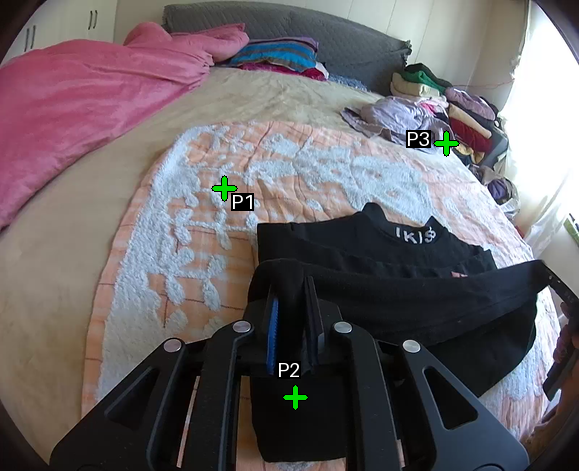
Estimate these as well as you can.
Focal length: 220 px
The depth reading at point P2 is 118 mm.
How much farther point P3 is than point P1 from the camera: 406 mm.
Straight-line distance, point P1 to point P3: 879 mm.
